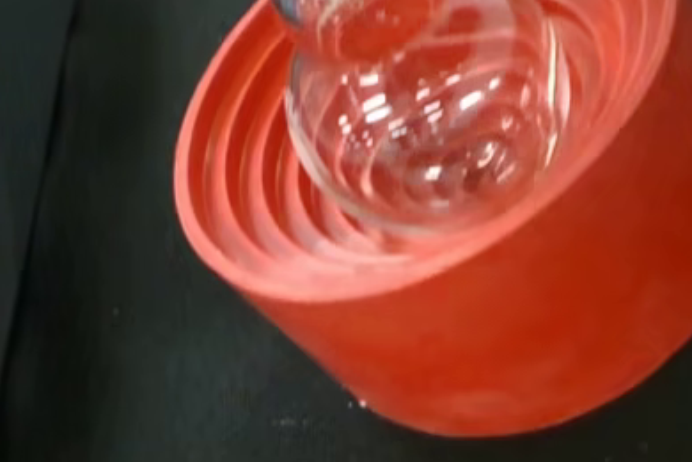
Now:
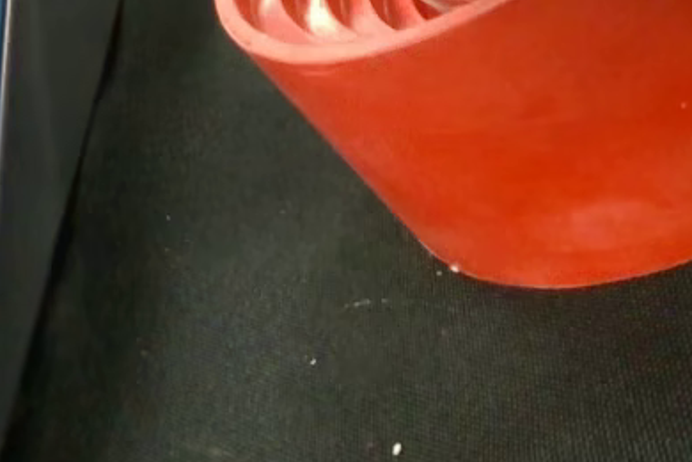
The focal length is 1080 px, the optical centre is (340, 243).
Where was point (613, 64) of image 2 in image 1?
[484, 320]
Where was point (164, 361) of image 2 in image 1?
[117, 450]
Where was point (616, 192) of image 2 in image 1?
[486, 389]
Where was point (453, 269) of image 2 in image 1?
[361, 403]
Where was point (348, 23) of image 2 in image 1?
[282, 217]
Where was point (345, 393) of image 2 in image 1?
out of view
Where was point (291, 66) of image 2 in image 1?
[240, 286]
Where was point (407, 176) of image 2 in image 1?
[327, 356]
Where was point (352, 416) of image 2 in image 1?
out of view
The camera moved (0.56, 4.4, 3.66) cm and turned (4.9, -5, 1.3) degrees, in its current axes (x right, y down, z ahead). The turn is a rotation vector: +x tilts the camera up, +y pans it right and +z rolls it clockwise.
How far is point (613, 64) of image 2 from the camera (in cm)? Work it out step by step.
Match in image 1: (484, 320)
Lens distortion: small
With the camera's turn undone = (484, 320) rotated by (-4.9, 5, -1.3) degrees = (586, 411)
Disparity in y = 411 − 64 = 347 px
Pixels from centre = 411 − 243 = 168 px
Depth = (focal length × move down − pixels from centre × move ahead) ÷ disparity = (1080 × 4.4 − 168 × 3.66) ÷ 347 = (4752 − 614.88) ÷ 347 = 4137.12 ÷ 347 = 11.9 cm
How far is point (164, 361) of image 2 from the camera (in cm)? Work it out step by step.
Match in image 1: (117, 450)
Lens distortion: small
With the camera's turn undone = (117, 450) rotated by (-4.9, 5, -1.3) degrees = (216, 548)
Disparity in y = 548 − 361 = 187 px
Pixels from centre = 548 − 243 = 305 px
Depth = (focal length × move down − pixels from centre × move ahead) ÷ disparity = (1080 × 4.4 − 305 × 3.66) ÷ 187 = (4752 − 1116.3) ÷ 187 = 3635.7 ÷ 187 = 19.4 cm
